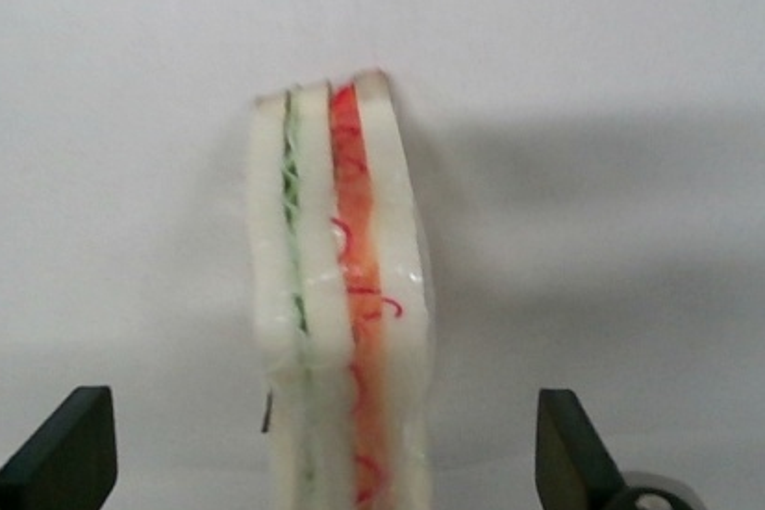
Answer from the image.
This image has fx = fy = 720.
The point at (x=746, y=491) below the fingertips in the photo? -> yes
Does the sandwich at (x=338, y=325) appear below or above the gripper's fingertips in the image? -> above
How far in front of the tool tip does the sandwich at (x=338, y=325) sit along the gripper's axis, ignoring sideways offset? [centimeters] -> 3.1
